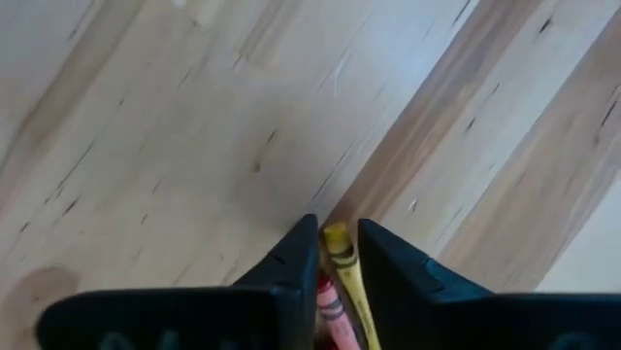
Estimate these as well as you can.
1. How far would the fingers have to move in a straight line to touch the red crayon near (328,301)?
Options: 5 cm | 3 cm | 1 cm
3 cm
